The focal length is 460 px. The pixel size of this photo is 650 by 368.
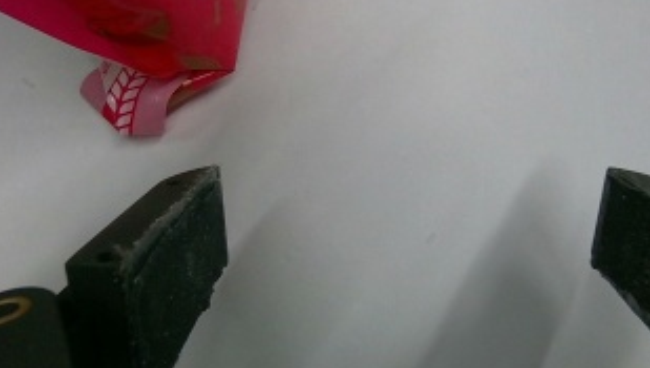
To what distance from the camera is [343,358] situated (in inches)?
4.05

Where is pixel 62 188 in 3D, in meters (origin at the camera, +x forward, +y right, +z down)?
(0.118, -0.064, 0.001)

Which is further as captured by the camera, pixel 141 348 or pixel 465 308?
pixel 465 308

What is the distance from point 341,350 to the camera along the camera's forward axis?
10.3 cm

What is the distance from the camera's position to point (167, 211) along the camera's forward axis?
7.6cm

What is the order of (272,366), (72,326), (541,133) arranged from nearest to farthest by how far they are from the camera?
(72,326) < (272,366) < (541,133)

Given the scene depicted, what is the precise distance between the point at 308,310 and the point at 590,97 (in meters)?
0.102

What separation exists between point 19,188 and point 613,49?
17.3 cm

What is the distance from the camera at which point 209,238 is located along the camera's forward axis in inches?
3.42

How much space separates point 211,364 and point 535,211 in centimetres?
8.6

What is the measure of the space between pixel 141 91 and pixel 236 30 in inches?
1.08

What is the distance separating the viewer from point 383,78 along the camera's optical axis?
0.430 feet

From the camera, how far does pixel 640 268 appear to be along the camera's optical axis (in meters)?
0.076

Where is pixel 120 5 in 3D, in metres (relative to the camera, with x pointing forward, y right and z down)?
(0.092, -0.040, -0.036)

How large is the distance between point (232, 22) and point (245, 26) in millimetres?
28

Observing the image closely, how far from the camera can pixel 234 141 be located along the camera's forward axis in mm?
123

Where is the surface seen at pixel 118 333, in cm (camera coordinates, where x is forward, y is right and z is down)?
(6.6, -2.8, 2.0)

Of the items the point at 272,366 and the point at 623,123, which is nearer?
the point at 272,366

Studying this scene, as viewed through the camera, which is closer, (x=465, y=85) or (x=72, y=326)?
(x=72, y=326)

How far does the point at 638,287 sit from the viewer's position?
77mm

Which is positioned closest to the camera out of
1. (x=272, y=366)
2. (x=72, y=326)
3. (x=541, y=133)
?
(x=72, y=326)

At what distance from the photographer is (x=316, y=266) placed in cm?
11.1

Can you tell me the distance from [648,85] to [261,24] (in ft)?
0.396
